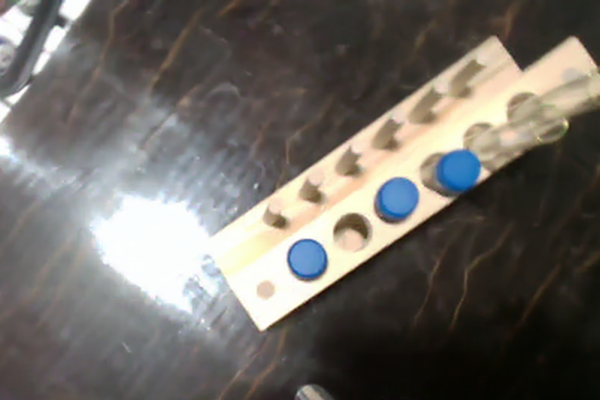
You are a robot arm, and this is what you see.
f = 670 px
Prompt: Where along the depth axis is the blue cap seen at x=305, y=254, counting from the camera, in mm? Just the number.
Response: 347

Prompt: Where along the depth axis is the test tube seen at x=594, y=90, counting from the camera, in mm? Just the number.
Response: 291

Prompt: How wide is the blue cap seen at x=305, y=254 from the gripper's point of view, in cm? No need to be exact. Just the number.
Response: 2

